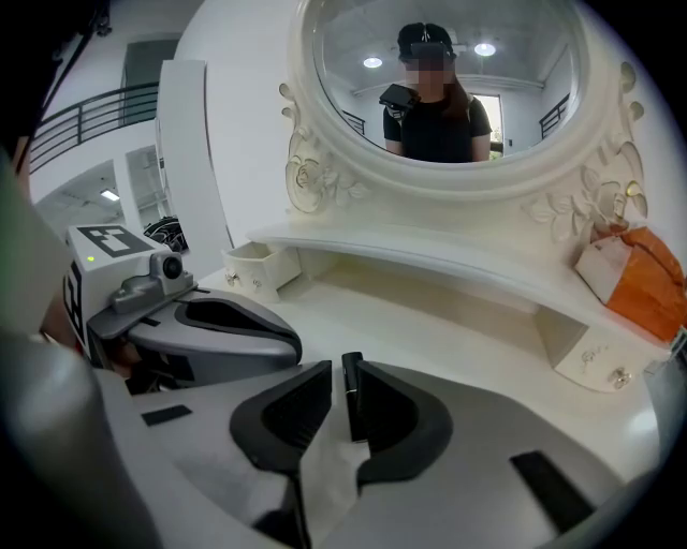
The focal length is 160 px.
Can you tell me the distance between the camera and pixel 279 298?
0.252 meters

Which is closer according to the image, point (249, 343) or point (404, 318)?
point (249, 343)

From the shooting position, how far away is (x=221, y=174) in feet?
1.994

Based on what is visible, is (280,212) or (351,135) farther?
(280,212)

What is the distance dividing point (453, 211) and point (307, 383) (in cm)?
26.0

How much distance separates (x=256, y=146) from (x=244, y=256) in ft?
1.314

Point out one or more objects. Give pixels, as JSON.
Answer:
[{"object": "thin black makeup stick", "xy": [351, 391]}, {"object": "shut small drawer", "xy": [600, 366]}]

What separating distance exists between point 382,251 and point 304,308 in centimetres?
14.5

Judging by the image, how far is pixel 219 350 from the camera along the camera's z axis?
0.067 m

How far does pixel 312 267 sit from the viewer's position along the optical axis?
0.300 meters

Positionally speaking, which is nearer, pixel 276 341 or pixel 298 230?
pixel 276 341

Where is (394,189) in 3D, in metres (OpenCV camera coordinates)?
(0.077, -0.137, 0.220)

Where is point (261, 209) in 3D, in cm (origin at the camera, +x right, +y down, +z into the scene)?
(-30.3, -26.1, 53.4)

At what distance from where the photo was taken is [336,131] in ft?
0.698

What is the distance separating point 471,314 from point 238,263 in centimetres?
35.9

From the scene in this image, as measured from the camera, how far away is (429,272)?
0.829ft

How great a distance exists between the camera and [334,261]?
13.15 inches

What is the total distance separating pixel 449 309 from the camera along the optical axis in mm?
206
